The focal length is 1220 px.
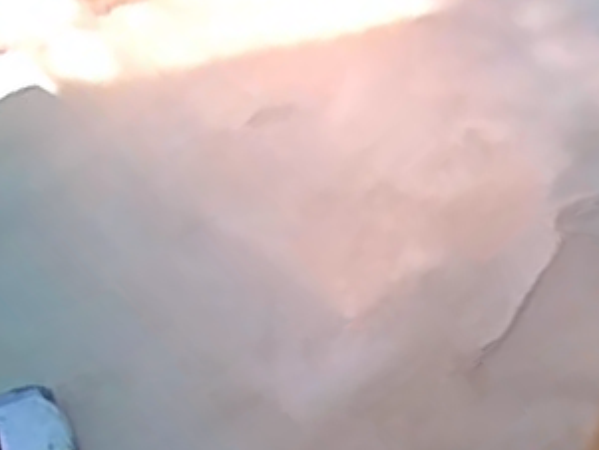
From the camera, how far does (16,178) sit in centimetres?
98.6

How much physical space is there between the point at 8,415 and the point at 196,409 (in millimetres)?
114

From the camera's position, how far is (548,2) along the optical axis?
3.957ft

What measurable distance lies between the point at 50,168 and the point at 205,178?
14.1 centimetres

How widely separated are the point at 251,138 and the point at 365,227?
6.19 inches

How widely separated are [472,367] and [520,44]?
1.472 feet

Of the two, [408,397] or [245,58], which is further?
[245,58]

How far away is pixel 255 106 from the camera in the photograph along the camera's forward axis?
1.065 metres

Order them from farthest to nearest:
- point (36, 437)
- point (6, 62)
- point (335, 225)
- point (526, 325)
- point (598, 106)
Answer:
point (6, 62) → point (598, 106) → point (335, 225) → point (526, 325) → point (36, 437)

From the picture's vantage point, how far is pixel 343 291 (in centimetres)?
83.2

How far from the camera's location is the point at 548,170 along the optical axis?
94.7 cm

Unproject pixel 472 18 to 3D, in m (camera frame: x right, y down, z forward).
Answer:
(0.162, -0.195, 1.196)

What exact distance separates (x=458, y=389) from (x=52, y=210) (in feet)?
1.194

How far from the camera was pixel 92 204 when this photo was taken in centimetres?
92.5

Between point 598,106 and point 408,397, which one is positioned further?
point 598,106

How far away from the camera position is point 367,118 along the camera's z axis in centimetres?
102.2

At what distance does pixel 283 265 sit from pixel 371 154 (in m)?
0.158

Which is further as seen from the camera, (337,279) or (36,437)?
(337,279)

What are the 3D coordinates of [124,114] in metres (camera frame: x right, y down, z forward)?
(-0.153, -0.097, 1.068)

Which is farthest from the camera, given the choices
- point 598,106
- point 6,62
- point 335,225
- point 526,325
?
point 6,62

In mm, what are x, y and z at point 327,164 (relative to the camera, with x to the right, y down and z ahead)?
(21, -47, 967)

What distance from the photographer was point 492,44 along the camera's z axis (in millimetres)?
1138

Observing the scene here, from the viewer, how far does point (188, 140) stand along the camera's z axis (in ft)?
3.303
